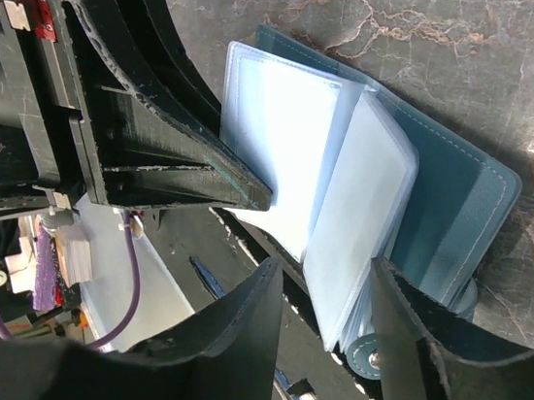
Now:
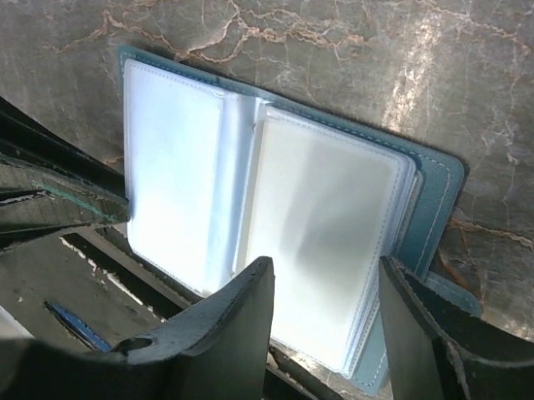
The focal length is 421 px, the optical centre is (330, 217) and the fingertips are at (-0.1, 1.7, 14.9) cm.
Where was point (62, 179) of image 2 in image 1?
[226, 160]
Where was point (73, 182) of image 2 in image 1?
[233, 164]
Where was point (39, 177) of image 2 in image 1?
[210, 153]
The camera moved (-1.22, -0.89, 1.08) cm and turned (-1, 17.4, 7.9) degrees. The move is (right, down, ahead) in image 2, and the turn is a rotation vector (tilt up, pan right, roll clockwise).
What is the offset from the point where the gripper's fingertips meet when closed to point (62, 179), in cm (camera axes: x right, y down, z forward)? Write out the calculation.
Same point in image 1: (226, 160)
Lens distortion: small
With the camera's turn undone = (226, 160) rotated by (1, -17.4, -7.9) degrees = (65, 171)
Shift in y = 171 - 179 = -8 px, too small to triangulate
Depth by eye ≈ 17.6 cm
Right of the camera = (x - centre x) * depth / focal length = (62 - 330) * 17.6 / 421 = -11.2 cm
Down from the camera = (y - centre y) * depth / focal length = (179 - 217) * 17.6 / 421 = -1.6 cm
Offset = (right, down, depth) - fingertips = (-11.2, -1.6, 17.6) - (-0.1, 1.7, 14.9) = (-11.1, -3.3, 2.7) cm
Is that point where the fingertips would close? no
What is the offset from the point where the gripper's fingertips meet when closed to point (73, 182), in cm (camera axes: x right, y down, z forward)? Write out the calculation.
Same point in image 1: (233, 164)
Lens distortion: small
With the camera's turn undone = (233, 164) rotated by (1, -17.4, -7.9) degrees = (75, 174)
Shift in y = 174 - 182 = -8 px, too small to triangulate
Depth by eye ≈ 17.9 cm
Right of the camera = (x - centre x) * depth / focal length = (73 - 330) * 17.9 / 421 = -10.9 cm
Down from the camera = (y - centre y) * depth / focal length = (182 - 217) * 17.9 / 421 = -1.5 cm
Offset = (right, down, depth) - fingertips = (-10.9, -1.5, 17.9) - (-0.1, 1.7, 14.9) = (-10.8, -3.2, 3.0) cm
Is that point where the fingertips would close? no
